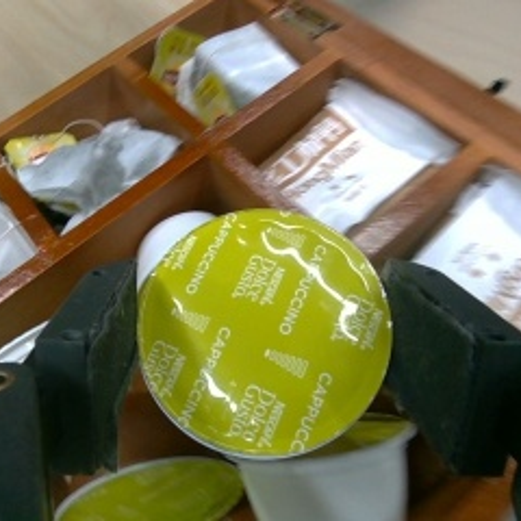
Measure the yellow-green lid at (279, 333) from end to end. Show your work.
Real span ≈ 4.7 cm
Edge pixels: (140, 333), (389, 333)
Span in pixels = 389 − 140 = 249 px
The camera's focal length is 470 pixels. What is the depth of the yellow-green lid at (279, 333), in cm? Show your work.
Distance = focal length × real span / span in pixels = 470 × 4.7 / 249 = 8.9 cm
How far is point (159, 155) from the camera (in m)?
0.173
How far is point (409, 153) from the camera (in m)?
0.164
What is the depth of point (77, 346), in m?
0.067
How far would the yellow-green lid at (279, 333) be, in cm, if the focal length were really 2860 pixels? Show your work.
Distance = focal length × real span / span in pixels = 2860 × 4.7 / 249 = 54.0 cm
